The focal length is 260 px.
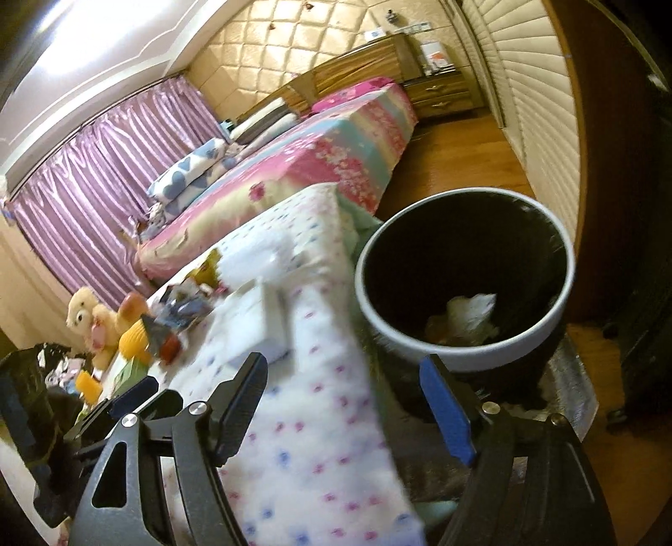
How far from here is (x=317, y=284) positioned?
21.9cm

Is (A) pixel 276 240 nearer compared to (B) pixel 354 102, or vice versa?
(A) pixel 276 240

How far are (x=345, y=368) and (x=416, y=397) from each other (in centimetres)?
5.8

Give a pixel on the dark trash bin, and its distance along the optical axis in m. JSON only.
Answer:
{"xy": [464, 349], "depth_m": 0.130}

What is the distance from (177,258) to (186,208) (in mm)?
581

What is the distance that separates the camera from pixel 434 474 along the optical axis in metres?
0.26

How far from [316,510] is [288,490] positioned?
2.0cm

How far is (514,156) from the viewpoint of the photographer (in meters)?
0.95

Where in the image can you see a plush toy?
(86, 313)

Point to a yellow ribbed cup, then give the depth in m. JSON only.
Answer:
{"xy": [135, 340], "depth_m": 0.287}

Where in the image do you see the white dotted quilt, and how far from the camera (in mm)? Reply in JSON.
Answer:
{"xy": [311, 441], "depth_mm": 129}

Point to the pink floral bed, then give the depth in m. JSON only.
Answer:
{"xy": [336, 156], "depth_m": 0.763}

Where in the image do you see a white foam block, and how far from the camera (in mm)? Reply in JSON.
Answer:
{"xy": [261, 324], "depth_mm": 170}

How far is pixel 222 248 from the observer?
416mm

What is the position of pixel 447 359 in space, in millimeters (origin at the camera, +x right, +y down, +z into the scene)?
(62, 41, 138)

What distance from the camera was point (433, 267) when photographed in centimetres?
27.4

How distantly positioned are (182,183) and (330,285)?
1678mm

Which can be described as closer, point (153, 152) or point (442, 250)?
point (442, 250)

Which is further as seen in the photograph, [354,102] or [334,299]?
[354,102]

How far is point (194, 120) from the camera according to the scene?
2152mm

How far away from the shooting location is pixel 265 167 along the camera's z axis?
0.70m

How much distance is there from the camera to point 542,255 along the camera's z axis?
17.5cm

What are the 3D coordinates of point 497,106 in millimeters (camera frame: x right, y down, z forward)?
(922, -1072, 1026)
